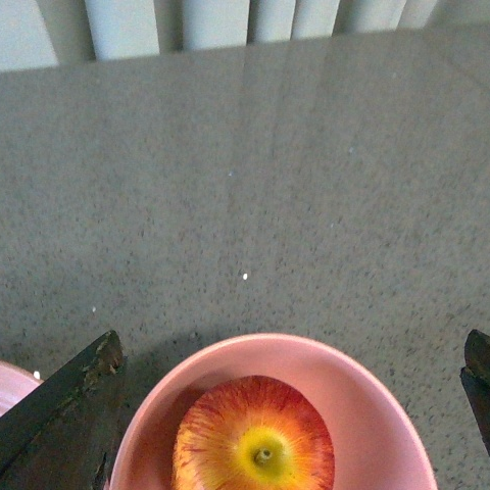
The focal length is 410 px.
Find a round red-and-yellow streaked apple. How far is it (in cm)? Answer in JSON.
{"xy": [251, 434], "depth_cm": 16.3}
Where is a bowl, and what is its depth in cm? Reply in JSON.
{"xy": [380, 454], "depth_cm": 18.4}
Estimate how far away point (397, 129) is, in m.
0.422
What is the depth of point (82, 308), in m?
0.257
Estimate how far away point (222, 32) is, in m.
0.469
